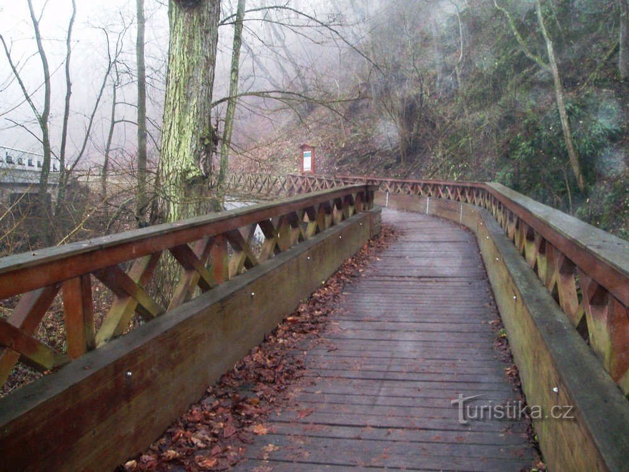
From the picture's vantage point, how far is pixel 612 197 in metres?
17.8

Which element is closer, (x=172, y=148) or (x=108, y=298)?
(x=172, y=148)

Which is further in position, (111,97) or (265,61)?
(265,61)

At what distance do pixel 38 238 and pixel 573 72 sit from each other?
20198 millimetres

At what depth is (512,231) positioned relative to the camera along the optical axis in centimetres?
743

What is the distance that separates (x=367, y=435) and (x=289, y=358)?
171 cm

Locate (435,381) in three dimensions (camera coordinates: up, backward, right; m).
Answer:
(-1.25, -4.87, 1.05)

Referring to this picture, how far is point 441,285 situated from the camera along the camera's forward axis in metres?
8.73

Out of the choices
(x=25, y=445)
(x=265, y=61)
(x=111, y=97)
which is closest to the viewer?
(x=25, y=445)

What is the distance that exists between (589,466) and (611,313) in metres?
0.69

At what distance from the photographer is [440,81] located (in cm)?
2970

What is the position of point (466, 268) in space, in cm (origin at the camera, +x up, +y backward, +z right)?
(-57, -992, 268)

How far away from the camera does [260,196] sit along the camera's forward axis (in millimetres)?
9742

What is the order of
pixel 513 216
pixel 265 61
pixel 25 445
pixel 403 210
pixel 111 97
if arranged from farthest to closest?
pixel 265 61
pixel 403 210
pixel 111 97
pixel 513 216
pixel 25 445

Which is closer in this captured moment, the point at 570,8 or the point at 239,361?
the point at 239,361

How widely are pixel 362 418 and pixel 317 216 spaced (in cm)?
507

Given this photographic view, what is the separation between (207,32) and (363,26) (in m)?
28.4

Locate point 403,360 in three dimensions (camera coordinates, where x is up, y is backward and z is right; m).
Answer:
(-1.19, -5.41, 0.85)

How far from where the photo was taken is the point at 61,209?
11555 mm

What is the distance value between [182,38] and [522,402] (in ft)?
20.9

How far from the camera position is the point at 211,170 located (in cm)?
834

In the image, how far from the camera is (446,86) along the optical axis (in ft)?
95.7

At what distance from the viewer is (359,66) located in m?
35.6
